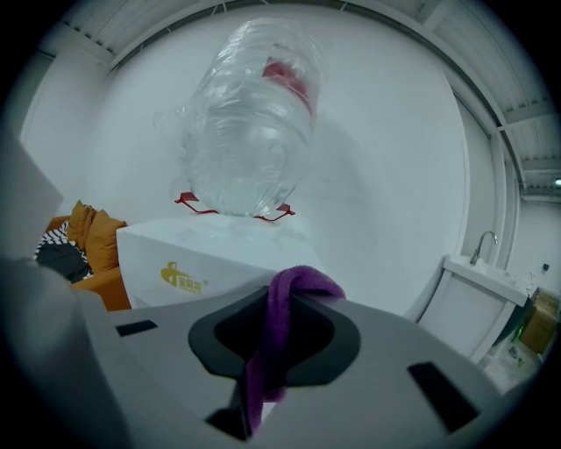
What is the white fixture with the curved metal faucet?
A sink.
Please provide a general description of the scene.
The view shows a white-walled room with a large, clear plastic-wrapped container on top of a white object bearing a yellow logo. An orange seat with cushions is on the left, and a white sink with a curved faucet is on the right. The gripper is in the foreground with a purple cloth.
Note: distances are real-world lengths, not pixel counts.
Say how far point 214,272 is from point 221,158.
13.2 cm.
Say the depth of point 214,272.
11.0 cm.
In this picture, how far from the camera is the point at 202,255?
11.1 cm.
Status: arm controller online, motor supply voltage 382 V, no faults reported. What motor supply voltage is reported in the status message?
382 V.
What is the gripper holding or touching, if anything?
A purple cloth.
